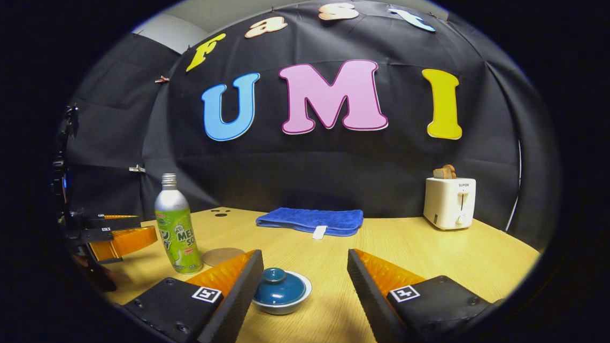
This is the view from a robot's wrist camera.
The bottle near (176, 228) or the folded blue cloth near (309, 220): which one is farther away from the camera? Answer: the folded blue cloth
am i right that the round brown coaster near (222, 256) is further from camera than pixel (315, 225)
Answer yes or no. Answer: no
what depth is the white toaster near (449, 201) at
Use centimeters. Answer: about 34 centimeters
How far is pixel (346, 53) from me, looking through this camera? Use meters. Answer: about 0.55 meters
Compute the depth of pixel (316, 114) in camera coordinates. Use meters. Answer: about 0.64 meters
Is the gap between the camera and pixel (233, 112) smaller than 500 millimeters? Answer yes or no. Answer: no
